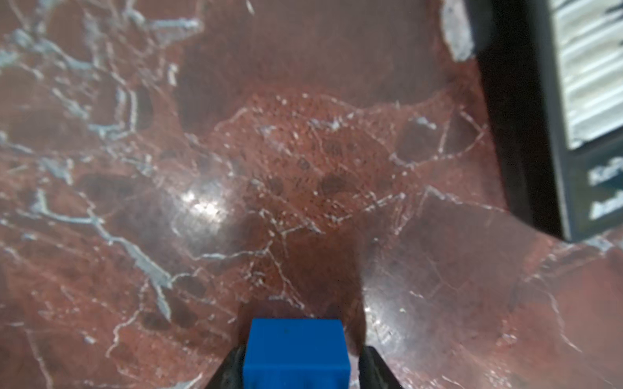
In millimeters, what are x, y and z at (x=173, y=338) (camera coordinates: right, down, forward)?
(-50, 49, 91)

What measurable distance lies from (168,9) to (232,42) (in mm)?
16

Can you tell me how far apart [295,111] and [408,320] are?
7.9 centimetres

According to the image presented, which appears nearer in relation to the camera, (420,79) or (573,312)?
(420,79)

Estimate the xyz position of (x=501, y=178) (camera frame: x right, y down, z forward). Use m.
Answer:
(0.057, -0.004, 0.082)

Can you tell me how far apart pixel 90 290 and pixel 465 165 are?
0.411 feet

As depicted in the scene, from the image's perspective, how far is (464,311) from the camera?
0.095 metres

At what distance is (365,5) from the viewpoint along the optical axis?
0.068 meters

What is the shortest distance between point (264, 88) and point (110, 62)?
0.039 metres

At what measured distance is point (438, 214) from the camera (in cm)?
8.4

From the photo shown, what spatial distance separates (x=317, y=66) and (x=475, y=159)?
0.171 ft

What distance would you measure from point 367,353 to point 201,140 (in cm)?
8.1

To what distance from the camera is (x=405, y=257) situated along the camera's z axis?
0.288 ft

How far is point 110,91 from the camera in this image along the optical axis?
69 mm

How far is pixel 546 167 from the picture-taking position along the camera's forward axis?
0.213ft

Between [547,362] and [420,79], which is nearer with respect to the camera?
[420,79]

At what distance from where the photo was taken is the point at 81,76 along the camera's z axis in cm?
6.7

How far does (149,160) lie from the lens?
0.074 m

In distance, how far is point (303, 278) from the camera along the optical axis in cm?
8.7

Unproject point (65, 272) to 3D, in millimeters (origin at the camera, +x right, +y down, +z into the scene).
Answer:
(-81, 24, 81)

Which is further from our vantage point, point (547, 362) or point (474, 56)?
point (547, 362)
